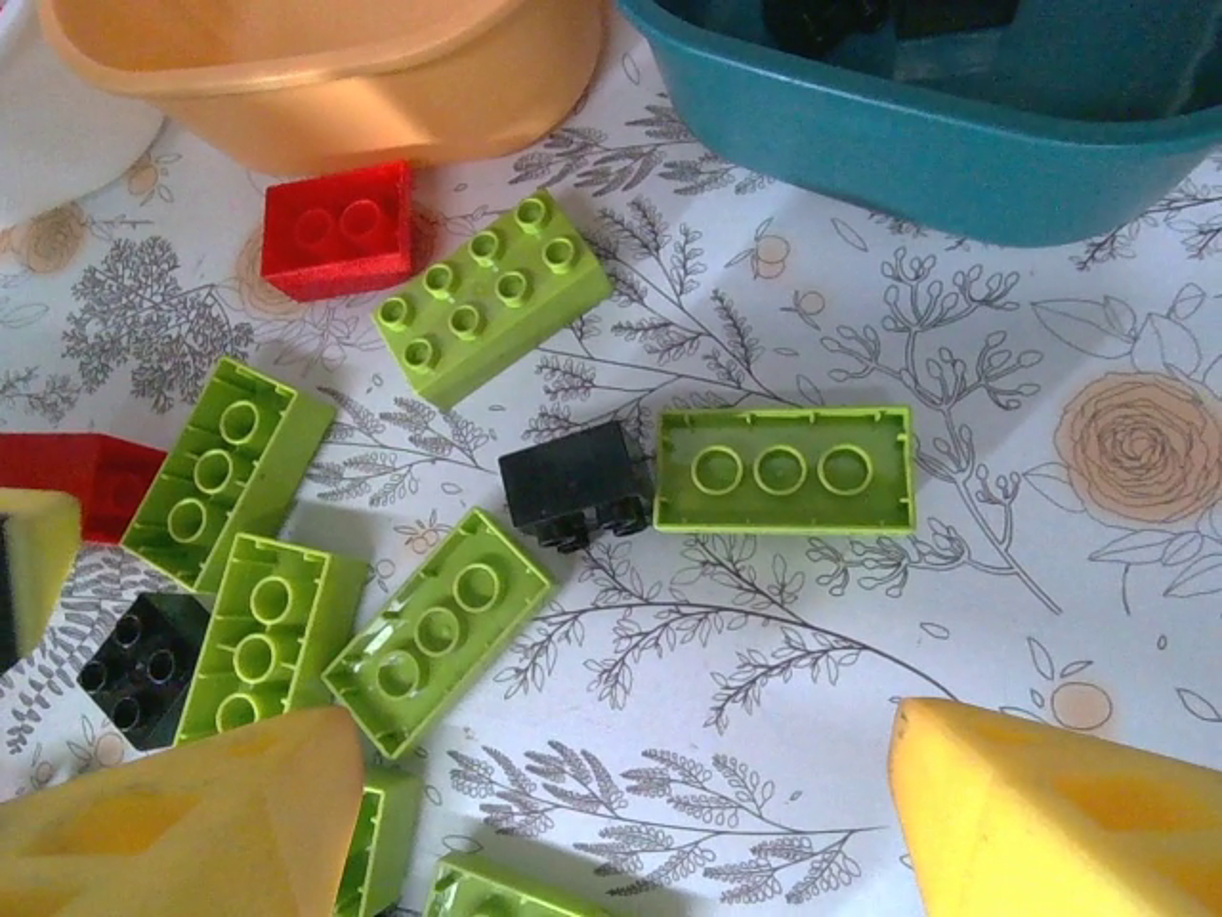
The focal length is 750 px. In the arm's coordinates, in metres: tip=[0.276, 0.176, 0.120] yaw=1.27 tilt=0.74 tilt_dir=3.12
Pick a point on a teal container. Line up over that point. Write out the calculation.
Teal container: at (1033, 132)
Where the gripper would land: (720, 700)
Error right in the image ≈ 0.072 m
Error up in the image ≈ 0.103 m
Image right, in the arm's axes = (cos(yaw), sin(yaw)) = (cos(1.27), sin(1.27)) = (0.296, 0.955)
Image up, in the arm's axes = (-sin(yaw), cos(yaw)) = (-0.955, 0.296)
Move = error right × image right + error up × image up = 0.072 × (0.296, 0.955) + 0.103 × (-0.955, 0.296) = (-0.077, 0.099) m
New position = tip + move = (0.276, 0.176) + (-0.077, 0.099) = (0.199, 0.275) m
Length of the move = √((-0.077)² + 0.099²) = 0.125 m
Lined up before moving (within 0.02 m)? 0.125 ≥ 0.02, so no
